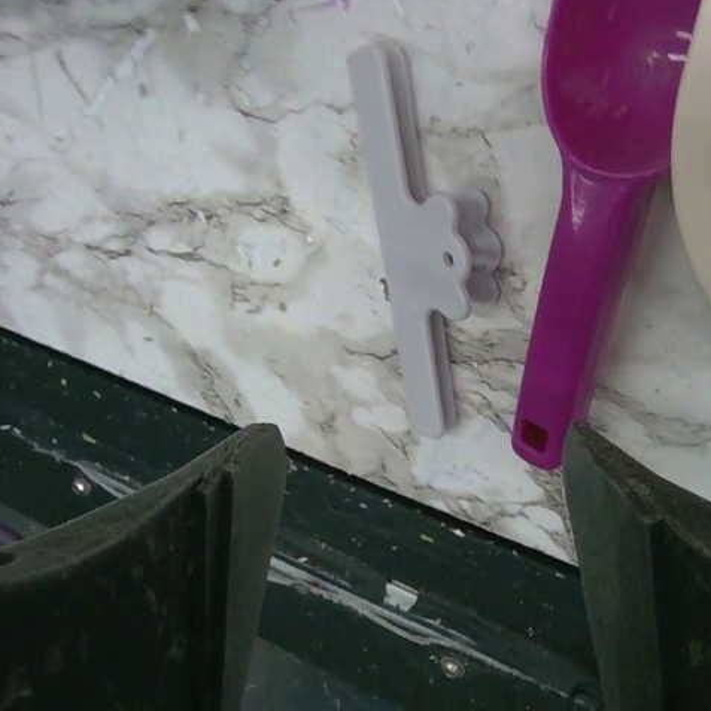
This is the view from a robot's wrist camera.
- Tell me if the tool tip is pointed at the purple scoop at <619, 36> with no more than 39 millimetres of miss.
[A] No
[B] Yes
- [A] No
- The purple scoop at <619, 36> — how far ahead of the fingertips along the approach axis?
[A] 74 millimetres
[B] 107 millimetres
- [B] 107 millimetres
